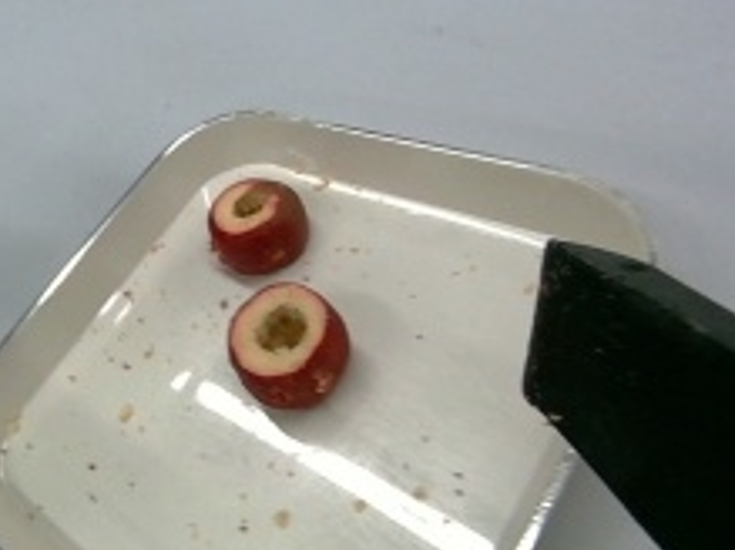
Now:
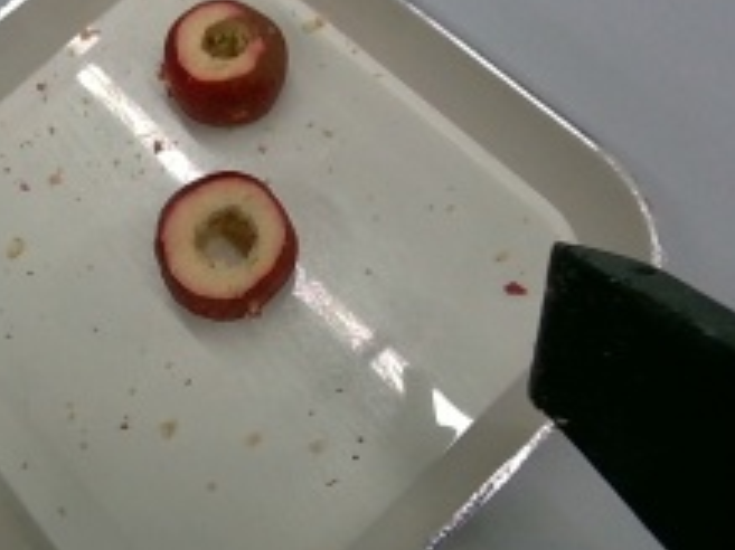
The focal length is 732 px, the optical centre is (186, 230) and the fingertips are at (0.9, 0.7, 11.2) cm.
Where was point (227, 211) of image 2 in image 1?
[279, 312]
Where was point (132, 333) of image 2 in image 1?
[234, 449]
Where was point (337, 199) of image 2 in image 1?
[375, 293]
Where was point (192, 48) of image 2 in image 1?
[226, 216]
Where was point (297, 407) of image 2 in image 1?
[391, 464]
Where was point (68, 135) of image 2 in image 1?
[153, 319]
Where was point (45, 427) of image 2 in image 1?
out of view
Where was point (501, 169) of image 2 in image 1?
[505, 228]
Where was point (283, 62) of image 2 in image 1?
[301, 209]
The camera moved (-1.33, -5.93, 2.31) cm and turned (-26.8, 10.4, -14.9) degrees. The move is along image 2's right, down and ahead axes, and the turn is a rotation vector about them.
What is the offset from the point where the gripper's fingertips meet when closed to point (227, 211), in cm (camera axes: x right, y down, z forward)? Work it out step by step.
In image 1: (279, 312)
Lens distortion: small
With the camera's turn undone = (279, 312) rotated by (26.8, -10.4, 14.9) degrees = (167, -34)
Shift in y = -34 - 211 = -245 px
Pixels from centre = -34 - 230 = -264 px
Depth = (focal length * move down - pixels from centre * move ahead) / shift = (732 * (-5.93) - (-264) * 2.31) / (-245) = (-4340.76 - (-609.84)) / (-245) = -3730.92 / (-245) = 15.2 cm
Right of the camera = (x - centre x) * depth / focal length = (227 - 186) * 15.2 / 732 = 0.9 cm
Down from the camera = (y - centre y) * depth / focal length = (211 - 230) * 15.2 / 732 = -0.4 cm
Offset = (right, down, depth) - fingertips = (0.9, -0.4, 15.2) - (0.9, 0.7, 11.2) = (0.0, -1.1, 4.0) cm
Between the fingers? no
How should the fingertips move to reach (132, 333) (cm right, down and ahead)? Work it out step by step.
In image 1: (234, 449)
Lens distortion: small
With the camera's turn undone = (234, 449) rotated by (26.8, -10.4, 14.9) degrees = (88, 90)
Shift in y = 90 - 333 = -243 px
Pixels from centre = 90 - 230 = -140 px
Depth = (focal length * move down - pixels from centre * move ahead) / shift = (732 * (-5.93) - (-140) * 2.31) / (-243) = (-4340.76 - (-323.4)) / (-243) = -4017.36 / (-243) = 16.5 cm
Right of the camera = (x - centre x) * depth / focal length = (132 - 186) * 16.5 / 732 = -1.2 cm
Down from the camera = (y - centre y) * depth / focal length = (333 - 230) * 16.5 / 732 = 2.3 cm
Offset = (right, down, depth) - fingertips = (-1.2, 2.3, 16.5) - (0.9, 0.7, 11.2) = (-2.1, 1.6, 5.3) cm
Between the fingers? no
